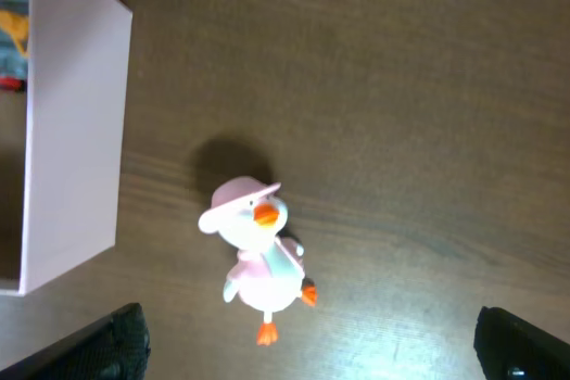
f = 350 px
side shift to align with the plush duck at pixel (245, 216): Left: 5.0 centimetres
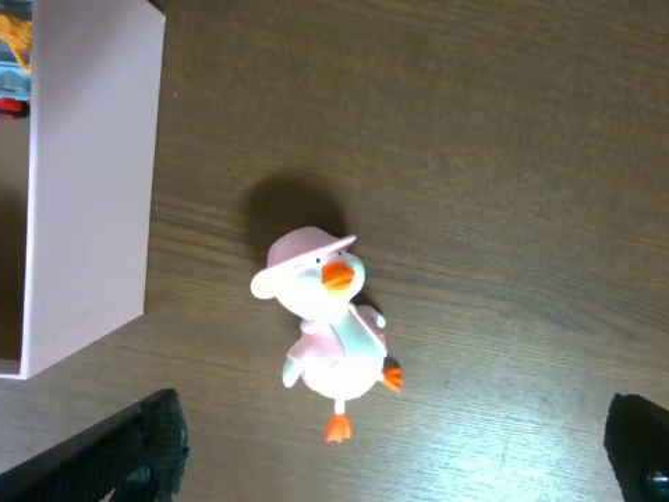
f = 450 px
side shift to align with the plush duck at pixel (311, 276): Left: 5.0 centimetres
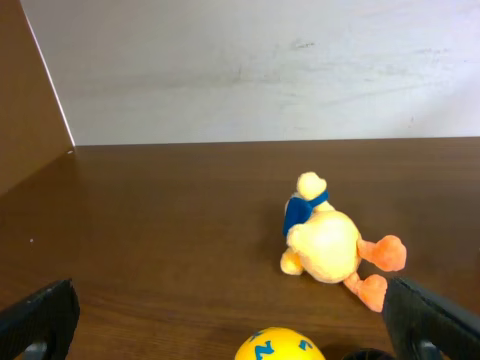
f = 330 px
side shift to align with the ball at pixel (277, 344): Right: 2.8 centimetres
